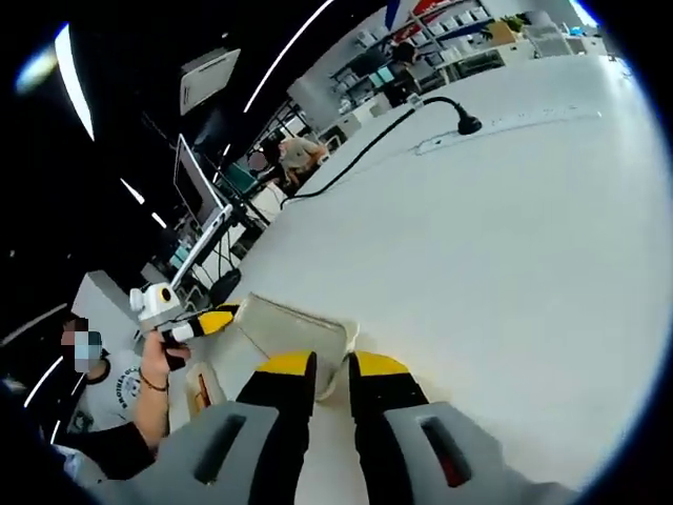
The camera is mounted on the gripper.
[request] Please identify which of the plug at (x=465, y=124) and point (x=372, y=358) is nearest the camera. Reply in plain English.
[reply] Between the plug at (x=465, y=124) and point (x=372, y=358), the one that comes first in depth is point (x=372, y=358).
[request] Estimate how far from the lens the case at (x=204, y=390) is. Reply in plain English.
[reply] Looking through the camera, the case at (x=204, y=390) is about 20.4 centimetres away.
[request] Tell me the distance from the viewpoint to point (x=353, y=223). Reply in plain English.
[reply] Point (x=353, y=223) appears at a camera distance of 26.3 centimetres.
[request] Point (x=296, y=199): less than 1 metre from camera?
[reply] Yes.
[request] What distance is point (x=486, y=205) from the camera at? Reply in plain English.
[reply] Point (x=486, y=205) lies at roughly 13.7 centimetres from the camera.
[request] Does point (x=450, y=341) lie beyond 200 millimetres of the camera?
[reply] No.
